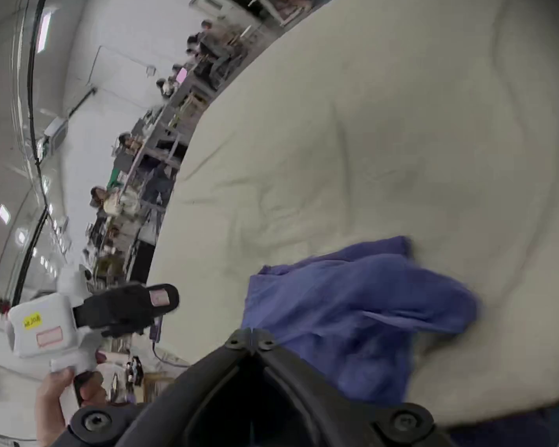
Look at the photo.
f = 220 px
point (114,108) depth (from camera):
657.8 centimetres
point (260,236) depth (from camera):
44.0 centimetres
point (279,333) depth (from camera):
27.3 centimetres
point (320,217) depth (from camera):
35.4 centimetres
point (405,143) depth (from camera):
28.8 centimetres
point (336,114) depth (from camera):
41.8 centimetres
